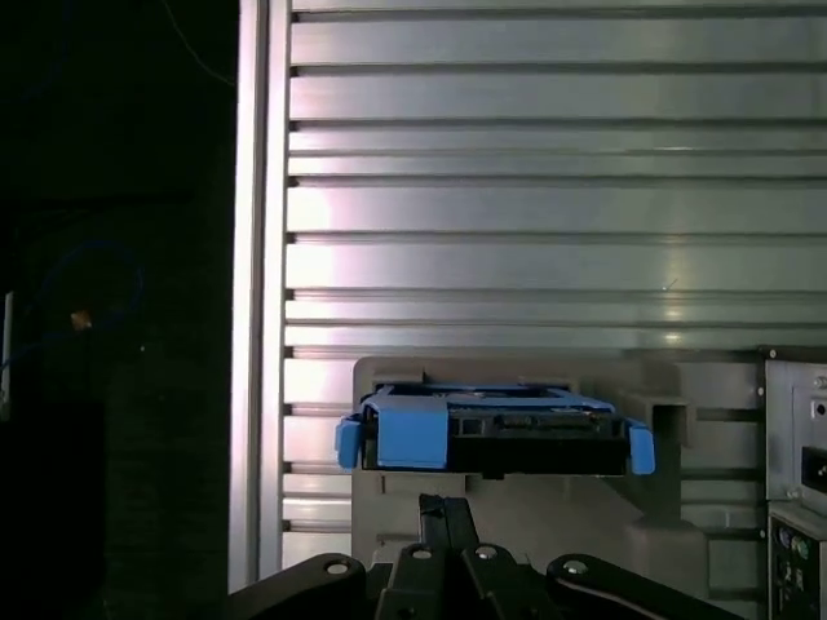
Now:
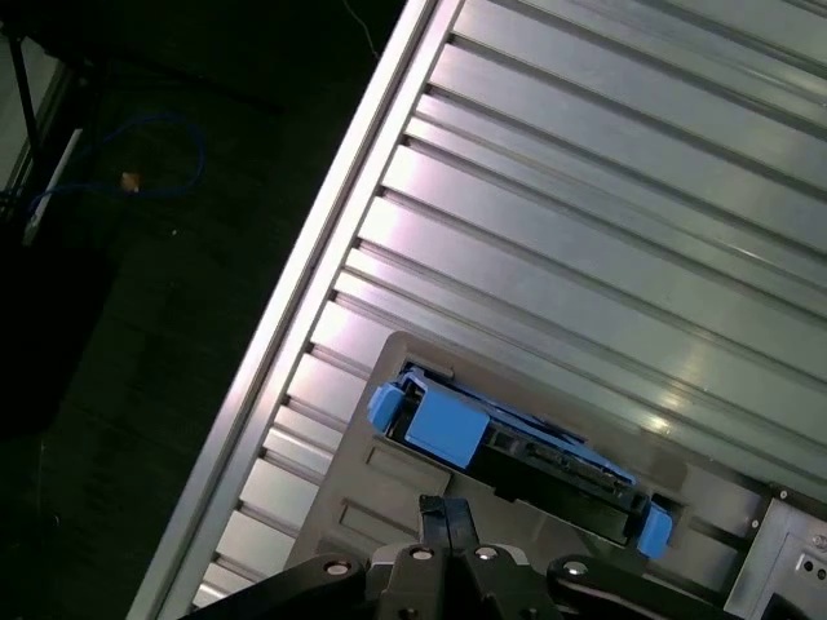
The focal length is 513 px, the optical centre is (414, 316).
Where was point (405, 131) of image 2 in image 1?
[288, 173]
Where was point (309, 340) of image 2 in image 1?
[283, 402]
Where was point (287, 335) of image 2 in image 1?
[262, 406]
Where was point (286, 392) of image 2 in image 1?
[283, 459]
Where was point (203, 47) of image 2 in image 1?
[96, 167]
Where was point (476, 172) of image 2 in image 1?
[369, 182]
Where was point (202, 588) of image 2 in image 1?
out of view
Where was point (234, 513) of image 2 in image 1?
hidden
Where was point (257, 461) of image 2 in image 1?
[285, 535]
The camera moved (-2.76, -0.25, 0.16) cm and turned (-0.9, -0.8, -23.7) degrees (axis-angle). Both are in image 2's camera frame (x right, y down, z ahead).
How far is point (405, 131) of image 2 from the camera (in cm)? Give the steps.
Same point in image 1: (288, 173)
Lens distortion: small
With the camera's turn undone = (288, 173) rotated by (0.9, 0.8, 23.7) degrees = (365, 128)
Parallax in x = 365 - 405 = -40 px
Pixels from centre = 365 - 414 = -49 px
Depth = (focal length * move right - pixels from centre * move ahead) / parallax = (513 * (-2.76) - (-49) * 0.16) / (-40) = (-1415.88 - (-7.84)) / (-40) = -1408.04 / (-40) = 35.2 cm
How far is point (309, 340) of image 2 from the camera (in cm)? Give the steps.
Same point in image 1: (283, 402)
Lens distortion: small
With the camera's turn undone = (283, 402) rotated by (0.9, 0.8, 23.7) degrees = (269, 336)
Parallax in x = 269 - 309 = -40 px
Pixels from centre = 269 - 414 = -145 px
Depth = (focal length * move right - pixels from centre * move ahead) / parallax = (513 * (-2.76) - (-145) * 0.16) / (-40) = (-1415.88 - (-23.2)) / (-40) = -1392.68 / (-40) = 34.8 cm
